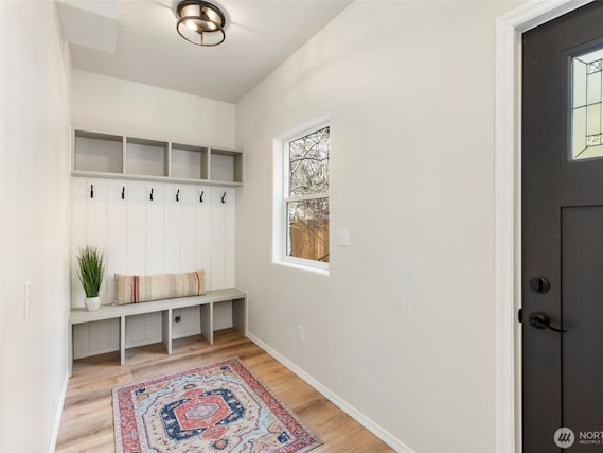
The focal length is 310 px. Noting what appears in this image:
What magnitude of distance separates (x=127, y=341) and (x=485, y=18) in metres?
3.91

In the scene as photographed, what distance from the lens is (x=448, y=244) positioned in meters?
1.52

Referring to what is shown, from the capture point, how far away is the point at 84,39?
2122mm

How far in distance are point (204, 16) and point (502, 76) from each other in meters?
1.90

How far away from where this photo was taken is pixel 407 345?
1729mm

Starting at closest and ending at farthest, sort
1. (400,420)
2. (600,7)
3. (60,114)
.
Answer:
(600,7) → (400,420) → (60,114)

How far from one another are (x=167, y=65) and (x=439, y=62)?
245 cm

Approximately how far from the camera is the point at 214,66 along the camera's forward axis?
2953 mm

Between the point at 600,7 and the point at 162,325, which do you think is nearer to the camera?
the point at 600,7

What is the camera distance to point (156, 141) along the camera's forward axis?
10.7 ft

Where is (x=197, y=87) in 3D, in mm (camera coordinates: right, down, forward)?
(-1110, -1493, 3430)

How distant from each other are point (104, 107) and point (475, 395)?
3.83 m

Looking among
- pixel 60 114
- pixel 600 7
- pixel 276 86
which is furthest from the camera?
pixel 276 86

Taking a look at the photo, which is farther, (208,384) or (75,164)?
(75,164)

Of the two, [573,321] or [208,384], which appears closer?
[573,321]

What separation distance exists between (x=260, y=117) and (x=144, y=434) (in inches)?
110

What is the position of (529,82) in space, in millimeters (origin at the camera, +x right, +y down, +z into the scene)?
(936, -591, 1257)

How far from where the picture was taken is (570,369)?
46.3 inches

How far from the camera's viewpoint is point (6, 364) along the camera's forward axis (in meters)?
0.87

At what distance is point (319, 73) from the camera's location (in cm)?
242

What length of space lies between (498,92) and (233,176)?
3059 mm

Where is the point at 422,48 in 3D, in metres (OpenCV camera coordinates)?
(0.64, -0.94, 1.64)

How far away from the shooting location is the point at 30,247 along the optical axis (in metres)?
1.18
